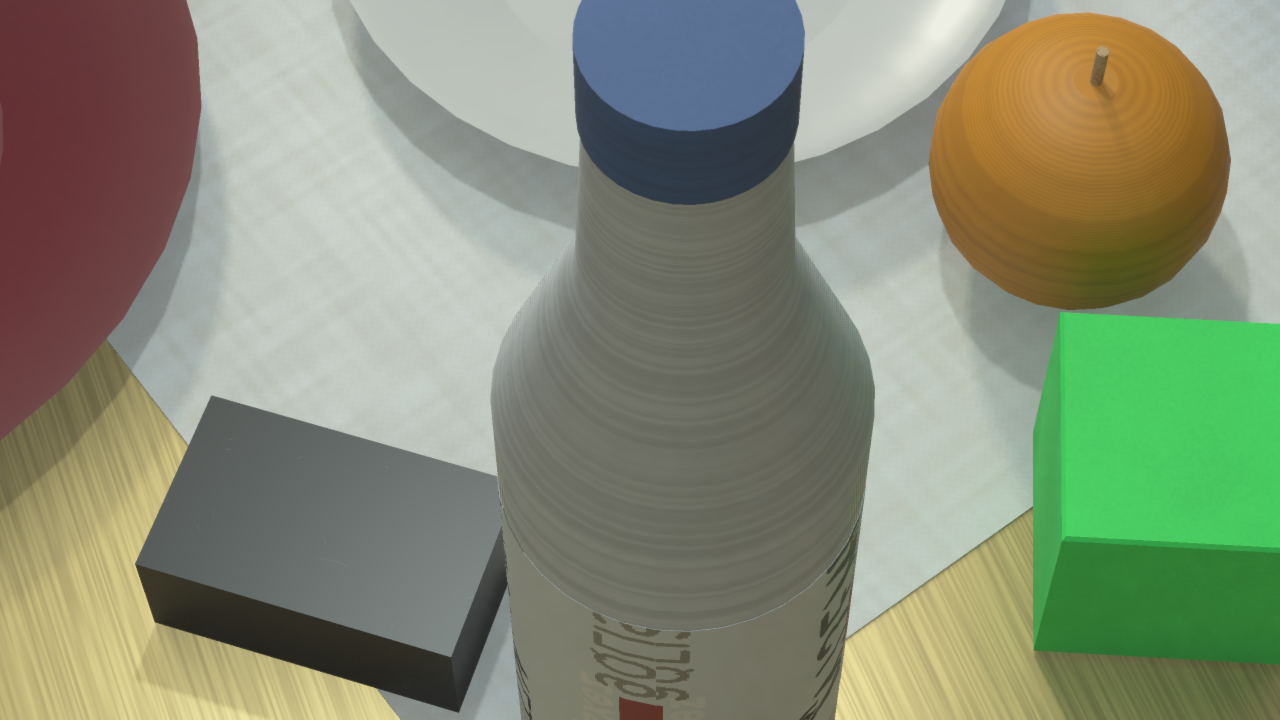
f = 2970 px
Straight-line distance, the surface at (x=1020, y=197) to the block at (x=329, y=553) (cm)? 15.4 cm
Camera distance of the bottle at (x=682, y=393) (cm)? 42.6 cm
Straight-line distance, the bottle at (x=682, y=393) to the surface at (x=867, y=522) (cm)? 18.7 cm
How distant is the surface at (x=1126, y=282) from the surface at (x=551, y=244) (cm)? 12.4 cm
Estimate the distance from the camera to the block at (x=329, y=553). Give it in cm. 57.4 cm
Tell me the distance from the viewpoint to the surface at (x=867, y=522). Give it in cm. 60.6 cm
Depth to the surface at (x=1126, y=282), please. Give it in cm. 60.1 cm
